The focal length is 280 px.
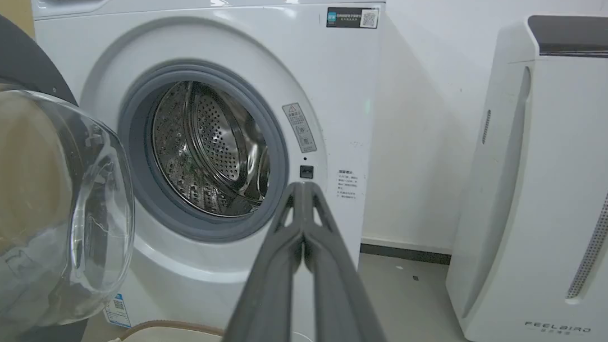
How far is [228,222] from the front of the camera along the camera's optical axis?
1.807 ft

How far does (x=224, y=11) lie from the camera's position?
1.293ft

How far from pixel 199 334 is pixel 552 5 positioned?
114.8 centimetres

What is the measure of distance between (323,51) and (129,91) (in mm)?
351

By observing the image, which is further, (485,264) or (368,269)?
(368,269)

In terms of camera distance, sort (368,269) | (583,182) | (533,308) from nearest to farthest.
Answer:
(583,182), (533,308), (368,269)

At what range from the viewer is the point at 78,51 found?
1.503ft

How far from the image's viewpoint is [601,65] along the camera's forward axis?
43.8cm

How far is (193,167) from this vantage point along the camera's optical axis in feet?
2.825

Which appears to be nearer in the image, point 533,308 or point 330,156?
point 330,156

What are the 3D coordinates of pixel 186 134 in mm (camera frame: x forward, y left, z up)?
(866, 372, 116)

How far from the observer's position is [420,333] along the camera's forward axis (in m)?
0.715

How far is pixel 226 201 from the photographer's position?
34.01 inches

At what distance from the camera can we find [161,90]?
0.489 metres

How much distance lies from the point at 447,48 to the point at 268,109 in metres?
0.626

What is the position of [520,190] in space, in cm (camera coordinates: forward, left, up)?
(53.0, -41.9, -3.8)

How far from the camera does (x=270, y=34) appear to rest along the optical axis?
15.29 inches

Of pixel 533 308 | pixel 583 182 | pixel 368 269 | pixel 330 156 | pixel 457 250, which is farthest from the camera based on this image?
pixel 368 269

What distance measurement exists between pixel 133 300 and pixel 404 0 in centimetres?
104.1

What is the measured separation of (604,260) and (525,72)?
0.412 meters

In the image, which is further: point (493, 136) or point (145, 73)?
point (493, 136)

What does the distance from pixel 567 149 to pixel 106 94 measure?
2.748ft

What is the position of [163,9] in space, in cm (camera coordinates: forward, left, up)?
(41.4, 21.4, 24.6)
